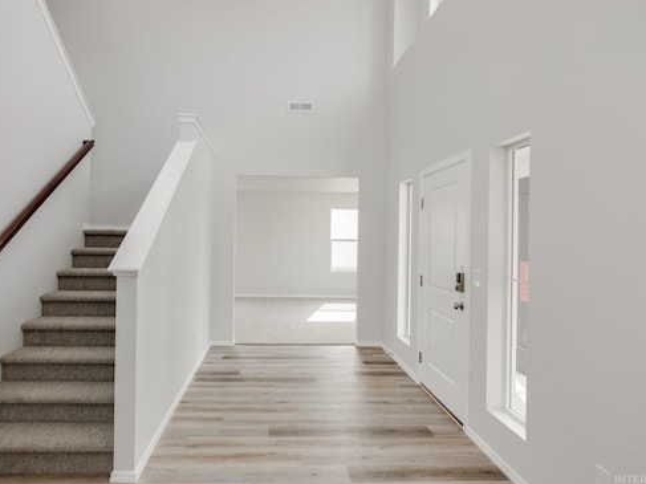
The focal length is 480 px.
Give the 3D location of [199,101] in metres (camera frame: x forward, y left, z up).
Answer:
(5.94, 1.54, 1.75)

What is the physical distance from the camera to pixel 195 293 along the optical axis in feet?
15.3

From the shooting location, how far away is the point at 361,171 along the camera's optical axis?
614 cm

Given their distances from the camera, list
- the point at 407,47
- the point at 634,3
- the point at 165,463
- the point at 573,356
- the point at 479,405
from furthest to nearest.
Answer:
the point at 407,47 > the point at 479,405 > the point at 165,463 > the point at 573,356 > the point at 634,3

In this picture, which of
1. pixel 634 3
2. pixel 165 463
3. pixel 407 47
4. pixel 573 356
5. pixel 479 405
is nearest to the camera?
pixel 634 3

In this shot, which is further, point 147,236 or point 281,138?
point 281,138

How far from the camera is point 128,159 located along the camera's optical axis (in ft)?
18.9

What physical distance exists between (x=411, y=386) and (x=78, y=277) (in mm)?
3059

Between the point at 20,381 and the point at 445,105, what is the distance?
3724mm

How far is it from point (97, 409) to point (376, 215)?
13.3 feet

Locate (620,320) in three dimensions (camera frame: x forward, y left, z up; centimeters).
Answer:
(201, -117, -31)

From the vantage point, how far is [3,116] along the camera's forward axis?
3064mm

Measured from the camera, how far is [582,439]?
2.23 metres

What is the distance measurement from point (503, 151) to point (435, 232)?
3.86 ft

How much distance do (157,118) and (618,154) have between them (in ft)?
16.8

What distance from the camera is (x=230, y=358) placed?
522 cm

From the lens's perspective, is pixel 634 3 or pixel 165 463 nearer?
pixel 634 3

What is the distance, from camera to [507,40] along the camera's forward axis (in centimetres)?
297

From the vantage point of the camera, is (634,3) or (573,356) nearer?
(634,3)

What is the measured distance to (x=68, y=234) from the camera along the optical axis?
166 inches

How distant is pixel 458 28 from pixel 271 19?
121 inches

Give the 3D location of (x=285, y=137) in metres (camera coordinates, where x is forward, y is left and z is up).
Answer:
(6.06, 0.47, 1.31)

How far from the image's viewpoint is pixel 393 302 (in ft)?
18.7
